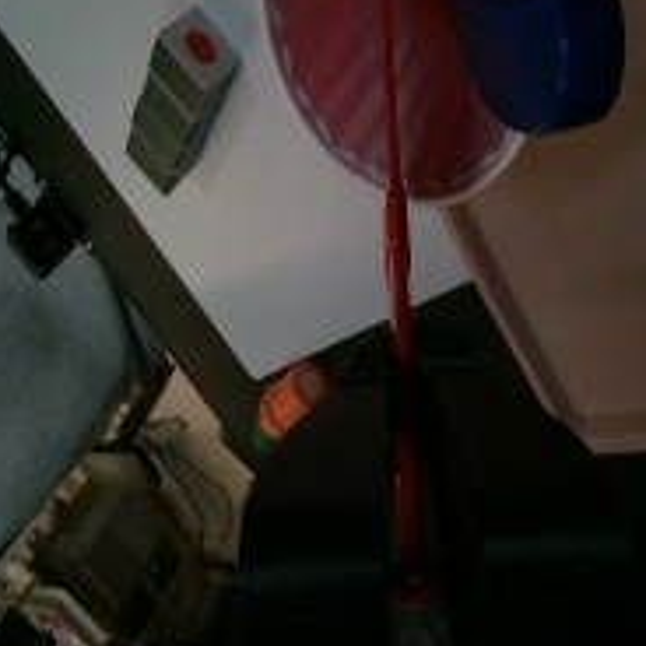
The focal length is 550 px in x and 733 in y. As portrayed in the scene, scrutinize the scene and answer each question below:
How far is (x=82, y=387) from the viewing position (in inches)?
33.64

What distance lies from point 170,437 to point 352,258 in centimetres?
220.5

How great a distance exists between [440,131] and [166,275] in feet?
1.226

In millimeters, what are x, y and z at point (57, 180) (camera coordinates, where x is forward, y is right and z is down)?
(538, -249, -101)

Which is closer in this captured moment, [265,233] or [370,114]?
[370,114]

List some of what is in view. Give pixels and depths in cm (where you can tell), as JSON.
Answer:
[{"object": "blue knife", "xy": [538, 36]}, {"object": "cup", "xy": [317, 1], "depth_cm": 20.8}, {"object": "red knife", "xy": [391, 229]}]

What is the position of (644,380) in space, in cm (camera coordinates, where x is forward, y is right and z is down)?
(31.7, 19.5, 2.7)

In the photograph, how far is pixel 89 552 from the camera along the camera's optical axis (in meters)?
2.493

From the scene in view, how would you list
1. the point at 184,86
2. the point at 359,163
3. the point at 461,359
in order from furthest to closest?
1. the point at 184,86
2. the point at 359,163
3. the point at 461,359

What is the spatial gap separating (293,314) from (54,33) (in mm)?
242

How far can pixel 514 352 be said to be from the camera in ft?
1.147

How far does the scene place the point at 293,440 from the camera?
3.60 inches

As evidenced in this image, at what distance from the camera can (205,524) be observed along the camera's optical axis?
9.149ft

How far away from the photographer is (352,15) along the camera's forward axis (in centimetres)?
21.6

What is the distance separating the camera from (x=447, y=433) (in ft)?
0.299

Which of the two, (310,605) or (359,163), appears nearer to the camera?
(310,605)

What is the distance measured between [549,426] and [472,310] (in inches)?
11.08

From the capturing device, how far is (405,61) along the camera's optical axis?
0.701 feet
